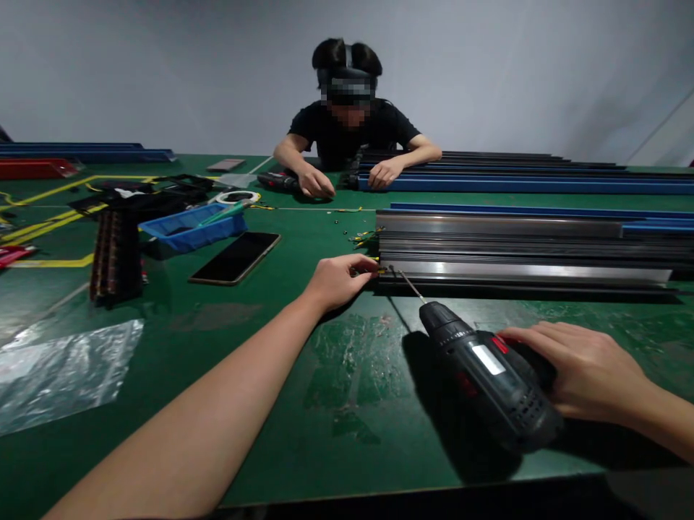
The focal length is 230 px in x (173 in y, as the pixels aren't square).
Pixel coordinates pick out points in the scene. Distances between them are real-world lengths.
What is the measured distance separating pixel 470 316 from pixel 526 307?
96 mm

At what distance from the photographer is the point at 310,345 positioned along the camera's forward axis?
0.31m

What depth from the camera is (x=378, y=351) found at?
28.7 centimetres

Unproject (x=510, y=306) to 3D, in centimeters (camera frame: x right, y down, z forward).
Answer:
(25.0, 9.5, 32.0)

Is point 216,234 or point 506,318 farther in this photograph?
point 216,234

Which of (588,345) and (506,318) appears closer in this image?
(588,345)

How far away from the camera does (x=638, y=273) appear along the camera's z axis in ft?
1.02

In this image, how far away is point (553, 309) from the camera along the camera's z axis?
305mm

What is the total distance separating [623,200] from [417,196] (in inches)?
26.27

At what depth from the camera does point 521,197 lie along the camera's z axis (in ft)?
2.10

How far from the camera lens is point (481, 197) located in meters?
0.65

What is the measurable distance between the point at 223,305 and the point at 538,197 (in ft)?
2.93

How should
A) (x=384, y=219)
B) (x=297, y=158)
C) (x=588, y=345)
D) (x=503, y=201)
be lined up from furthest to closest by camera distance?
(x=297, y=158), (x=503, y=201), (x=384, y=219), (x=588, y=345)

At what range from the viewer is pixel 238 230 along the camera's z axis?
538mm

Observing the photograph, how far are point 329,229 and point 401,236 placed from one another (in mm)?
169

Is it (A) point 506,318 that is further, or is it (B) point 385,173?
(B) point 385,173

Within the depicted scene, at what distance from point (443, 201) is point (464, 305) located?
1.549 feet

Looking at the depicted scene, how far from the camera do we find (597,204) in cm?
58.6

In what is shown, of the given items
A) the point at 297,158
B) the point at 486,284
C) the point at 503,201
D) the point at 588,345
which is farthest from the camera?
the point at 297,158

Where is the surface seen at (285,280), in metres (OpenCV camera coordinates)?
(-0.095, 0.043, 0.403)

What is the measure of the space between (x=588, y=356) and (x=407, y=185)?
65.4 cm

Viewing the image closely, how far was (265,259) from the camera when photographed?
1.485 feet

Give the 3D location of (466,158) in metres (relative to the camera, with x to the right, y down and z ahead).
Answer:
(0.466, -0.533, 0.832)
